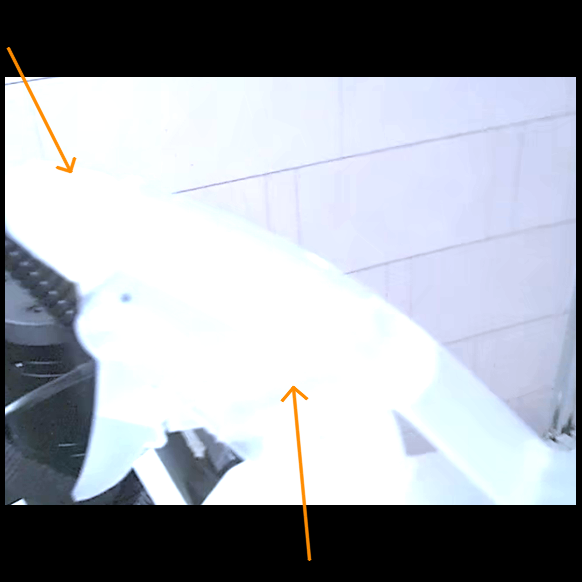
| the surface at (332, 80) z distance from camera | 69cm |
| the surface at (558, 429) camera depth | 99cm |
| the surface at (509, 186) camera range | 83cm |
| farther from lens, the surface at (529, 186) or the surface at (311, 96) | the surface at (529, 186) |
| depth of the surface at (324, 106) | 70cm |
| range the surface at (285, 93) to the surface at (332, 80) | 6cm |
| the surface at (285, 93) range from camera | 68cm |
